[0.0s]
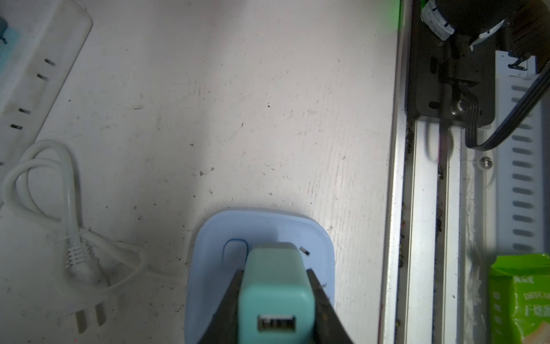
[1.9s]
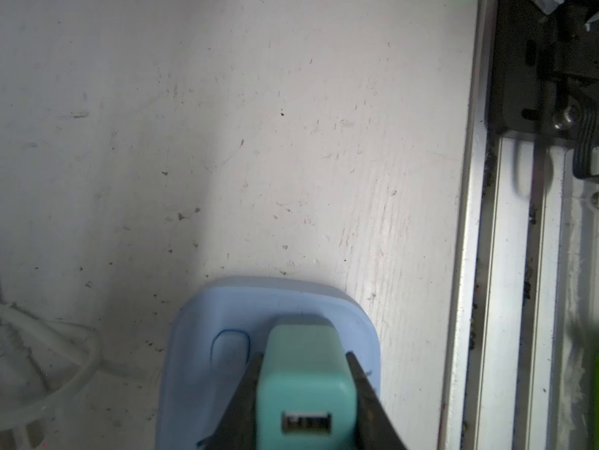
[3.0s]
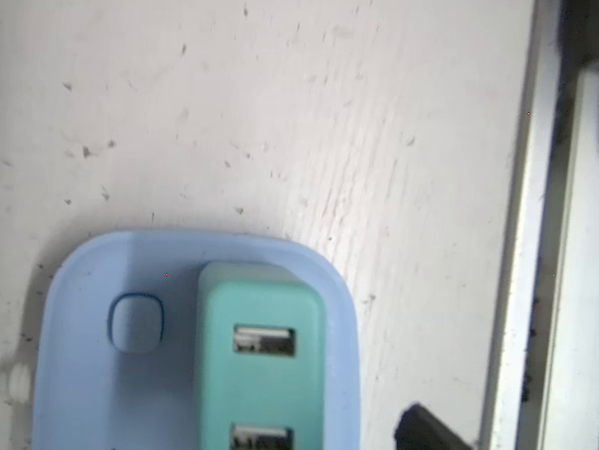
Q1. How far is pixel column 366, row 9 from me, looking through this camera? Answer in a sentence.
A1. Pixel column 366, row 9 appears at a camera distance of 18.8 cm.

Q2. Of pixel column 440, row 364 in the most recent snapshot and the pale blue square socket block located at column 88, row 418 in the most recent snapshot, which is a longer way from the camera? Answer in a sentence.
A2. Seen from the camera, of pixel column 440, row 364 in the most recent snapshot and the pale blue square socket block located at column 88, row 418 in the most recent snapshot the further one is pixel column 440, row 364 in the most recent snapshot.

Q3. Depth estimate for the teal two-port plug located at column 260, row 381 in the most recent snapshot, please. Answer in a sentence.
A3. From where the picture was taken, the teal two-port plug located at column 260, row 381 in the most recent snapshot is about 9.7 cm away.

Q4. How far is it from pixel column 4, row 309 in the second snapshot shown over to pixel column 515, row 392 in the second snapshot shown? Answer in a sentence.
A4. Pixel column 515, row 392 in the second snapshot shown lies at a distance from pixel column 4, row 309 in the second snapshot shown of about 28.9 cm.

